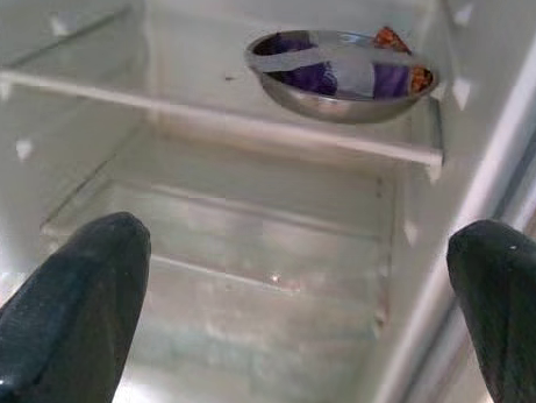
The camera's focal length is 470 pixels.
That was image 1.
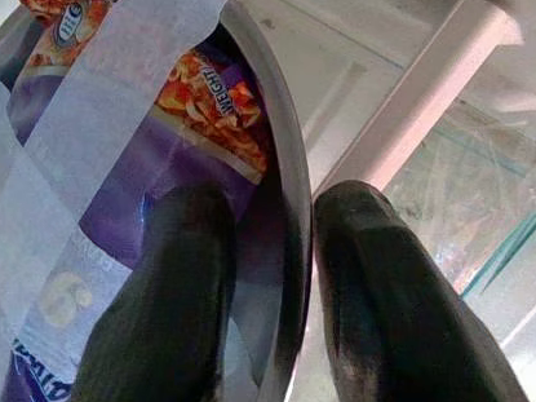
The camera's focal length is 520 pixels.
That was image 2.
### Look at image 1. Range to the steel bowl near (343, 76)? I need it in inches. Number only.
15

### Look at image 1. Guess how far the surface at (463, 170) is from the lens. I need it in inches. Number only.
12

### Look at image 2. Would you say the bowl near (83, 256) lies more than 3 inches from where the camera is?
yes

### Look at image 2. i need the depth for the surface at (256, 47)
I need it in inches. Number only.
4

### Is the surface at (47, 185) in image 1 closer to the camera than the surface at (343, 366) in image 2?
no

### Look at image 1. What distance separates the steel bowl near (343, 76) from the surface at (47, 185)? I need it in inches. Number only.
13

